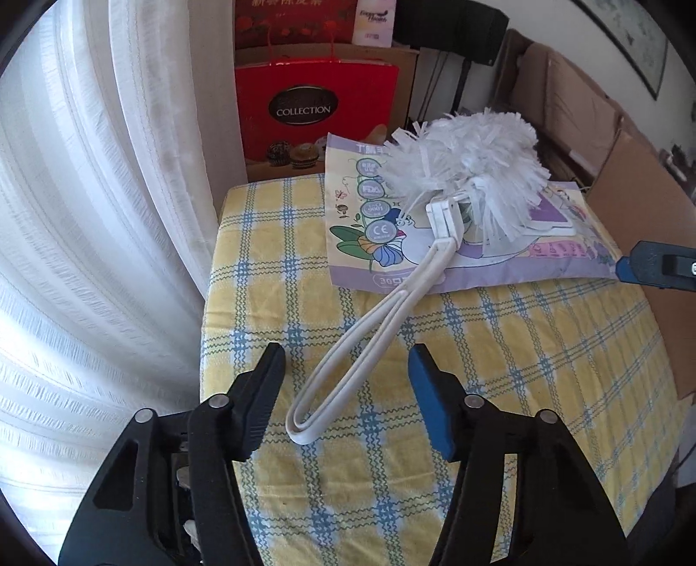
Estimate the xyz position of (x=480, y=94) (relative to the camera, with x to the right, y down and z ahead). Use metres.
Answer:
(0.522, -0.724, 0.760)

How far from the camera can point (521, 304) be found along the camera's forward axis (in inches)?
5.96

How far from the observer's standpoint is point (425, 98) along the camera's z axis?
753 millimetres

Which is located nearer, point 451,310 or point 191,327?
point 451,310

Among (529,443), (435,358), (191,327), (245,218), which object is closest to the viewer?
(529,443)

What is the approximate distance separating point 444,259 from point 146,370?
337mm

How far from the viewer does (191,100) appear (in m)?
0.113

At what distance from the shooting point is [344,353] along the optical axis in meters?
0.119

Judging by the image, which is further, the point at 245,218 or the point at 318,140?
the point at 318,140

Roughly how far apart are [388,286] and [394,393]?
0.181 feet

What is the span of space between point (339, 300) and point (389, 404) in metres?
0.060

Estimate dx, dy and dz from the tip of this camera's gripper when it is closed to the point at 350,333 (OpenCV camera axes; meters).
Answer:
(0.003, -0.011, -0.009)

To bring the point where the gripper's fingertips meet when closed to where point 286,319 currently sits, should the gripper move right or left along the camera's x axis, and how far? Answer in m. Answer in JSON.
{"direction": "left", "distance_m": 0.030}

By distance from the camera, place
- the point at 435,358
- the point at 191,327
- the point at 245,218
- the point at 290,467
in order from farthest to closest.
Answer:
the point at 191,327
the point at 245,218
the point at 435,358
the point at 290,467

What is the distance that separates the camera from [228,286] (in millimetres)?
144

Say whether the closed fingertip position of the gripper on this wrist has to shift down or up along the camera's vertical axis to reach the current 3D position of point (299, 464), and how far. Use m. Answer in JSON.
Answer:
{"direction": "down", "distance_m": 0.044}

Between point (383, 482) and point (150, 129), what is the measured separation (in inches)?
8.29

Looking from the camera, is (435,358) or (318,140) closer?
(435,358)

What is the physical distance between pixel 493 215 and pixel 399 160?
2.43 inches

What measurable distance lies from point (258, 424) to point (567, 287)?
23.1cm

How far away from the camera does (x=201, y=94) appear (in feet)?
0.658

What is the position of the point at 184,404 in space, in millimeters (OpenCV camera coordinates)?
(-250, 191, 332)

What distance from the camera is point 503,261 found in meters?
0.144

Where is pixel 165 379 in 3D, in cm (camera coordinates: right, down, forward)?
(-24.2, 13.2, 28.5)

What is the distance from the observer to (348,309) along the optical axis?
14.1 centimetres

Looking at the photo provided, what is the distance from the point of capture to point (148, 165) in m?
0.116

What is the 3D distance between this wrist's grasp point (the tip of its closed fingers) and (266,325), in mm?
42
